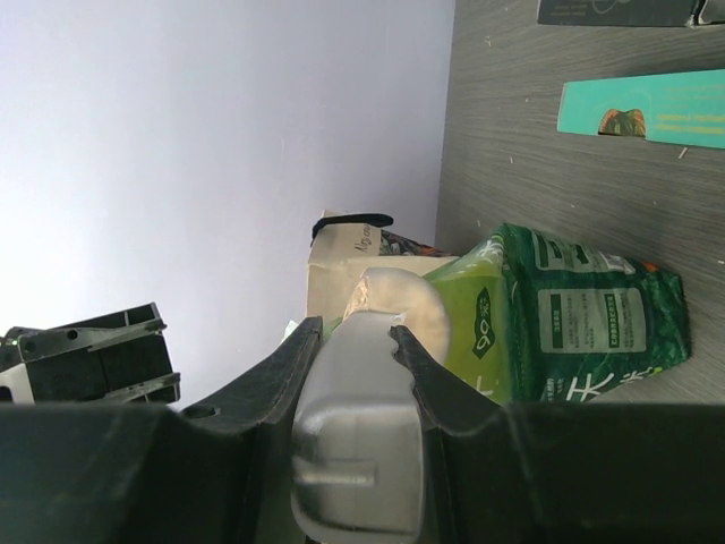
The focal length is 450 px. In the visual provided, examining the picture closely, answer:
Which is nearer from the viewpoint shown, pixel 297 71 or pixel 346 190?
pixel 297 71

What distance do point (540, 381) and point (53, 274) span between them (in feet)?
3.020

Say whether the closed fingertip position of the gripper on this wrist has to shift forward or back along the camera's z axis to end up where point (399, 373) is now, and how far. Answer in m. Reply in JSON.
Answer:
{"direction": "back", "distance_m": 0.052}

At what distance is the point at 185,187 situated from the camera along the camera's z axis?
2.769 ft

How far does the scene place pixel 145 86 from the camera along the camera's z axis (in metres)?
0.771

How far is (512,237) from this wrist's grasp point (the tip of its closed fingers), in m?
0.225

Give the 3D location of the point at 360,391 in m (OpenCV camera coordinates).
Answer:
(-0.001, 0.024, 0.089)

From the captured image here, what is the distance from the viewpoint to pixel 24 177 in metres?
0.791

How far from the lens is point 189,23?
0.749 metres

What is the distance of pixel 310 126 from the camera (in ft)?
2.751

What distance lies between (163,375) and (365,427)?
338mm

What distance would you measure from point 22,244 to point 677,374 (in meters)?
1.024

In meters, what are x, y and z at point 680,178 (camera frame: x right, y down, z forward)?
(0.225, -0.066, 0.312)

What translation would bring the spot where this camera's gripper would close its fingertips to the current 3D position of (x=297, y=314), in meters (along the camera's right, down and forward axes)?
(-0.144, 0.076, 0.824)

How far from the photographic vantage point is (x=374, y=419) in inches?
3.17

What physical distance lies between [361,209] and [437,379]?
0.832 meters

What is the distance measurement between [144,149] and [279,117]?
25.3cm

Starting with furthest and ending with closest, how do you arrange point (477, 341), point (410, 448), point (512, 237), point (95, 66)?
point (95, 66) → point (512, 237) → point (477, 341) → point (410, 448)

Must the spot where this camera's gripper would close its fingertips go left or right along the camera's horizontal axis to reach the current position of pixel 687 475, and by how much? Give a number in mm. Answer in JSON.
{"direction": "right", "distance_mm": 26}

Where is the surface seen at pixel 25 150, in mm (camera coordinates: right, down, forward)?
(-599, -214, 775)

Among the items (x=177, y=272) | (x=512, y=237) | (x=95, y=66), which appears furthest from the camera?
(x=177, y=272)

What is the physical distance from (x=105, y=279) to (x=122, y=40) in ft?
1.457

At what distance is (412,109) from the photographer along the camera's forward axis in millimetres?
854

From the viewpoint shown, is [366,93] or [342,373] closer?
[342,373]

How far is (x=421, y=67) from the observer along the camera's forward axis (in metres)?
0.828

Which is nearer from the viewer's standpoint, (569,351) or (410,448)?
(410,448)

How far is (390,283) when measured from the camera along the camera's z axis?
18.8 centimetres
